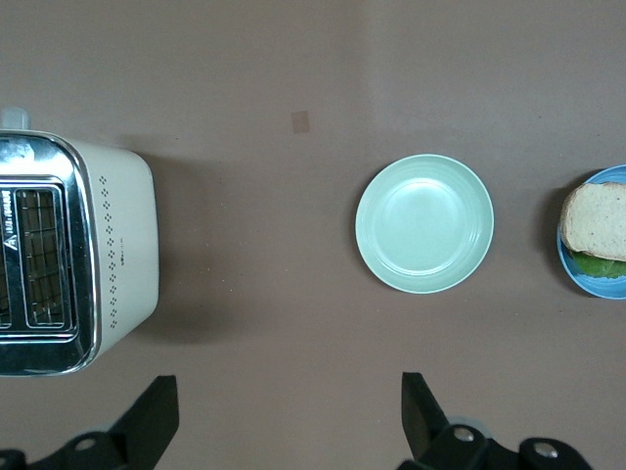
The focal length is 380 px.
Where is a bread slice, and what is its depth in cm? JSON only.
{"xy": [594, 210], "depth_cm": 51.5}
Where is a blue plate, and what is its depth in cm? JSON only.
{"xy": [604, 288], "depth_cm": 56.3}
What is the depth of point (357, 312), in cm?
57.6
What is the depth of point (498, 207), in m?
0.561
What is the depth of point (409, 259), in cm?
55.9
